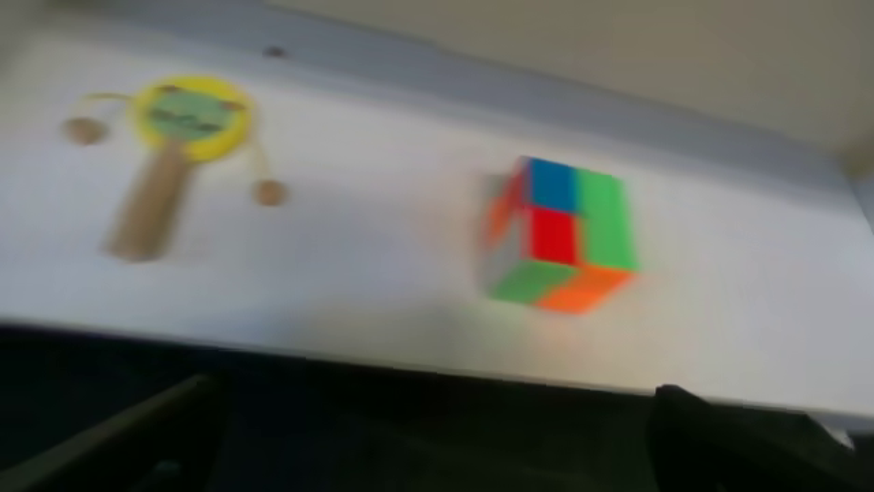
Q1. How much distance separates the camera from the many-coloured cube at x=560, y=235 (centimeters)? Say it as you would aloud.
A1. nineteen centimetres

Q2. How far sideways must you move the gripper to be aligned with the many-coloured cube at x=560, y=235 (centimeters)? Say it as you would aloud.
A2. five centimetres to the right

